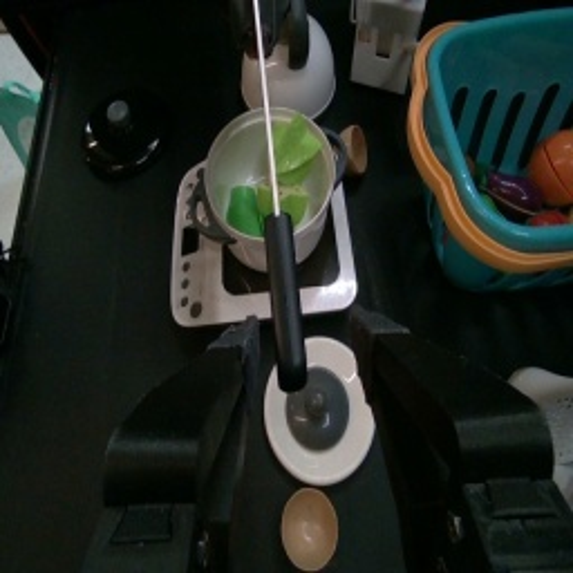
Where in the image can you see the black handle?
(285, 280)

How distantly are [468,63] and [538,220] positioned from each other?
0.307ft

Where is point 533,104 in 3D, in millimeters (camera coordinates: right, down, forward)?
(173, -95, 245)

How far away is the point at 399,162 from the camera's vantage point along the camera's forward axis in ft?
0.950

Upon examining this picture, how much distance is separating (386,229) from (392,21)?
0.388 ft

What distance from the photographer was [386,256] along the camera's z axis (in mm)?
258

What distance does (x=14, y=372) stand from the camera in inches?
8.90

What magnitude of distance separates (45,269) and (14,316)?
0.031 metres

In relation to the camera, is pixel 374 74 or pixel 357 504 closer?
pixel 357 504

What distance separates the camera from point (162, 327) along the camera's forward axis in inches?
9.37

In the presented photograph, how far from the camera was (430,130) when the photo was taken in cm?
20.4

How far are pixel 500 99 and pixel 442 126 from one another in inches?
3.29

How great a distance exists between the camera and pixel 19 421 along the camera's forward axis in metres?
0.215

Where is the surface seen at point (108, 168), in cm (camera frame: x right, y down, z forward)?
(-14.2, -6.9, 27.6)

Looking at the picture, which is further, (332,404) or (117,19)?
(117,19)

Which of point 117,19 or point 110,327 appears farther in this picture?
point 117,19

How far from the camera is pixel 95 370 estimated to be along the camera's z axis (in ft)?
0.747

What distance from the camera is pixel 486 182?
25.9cm
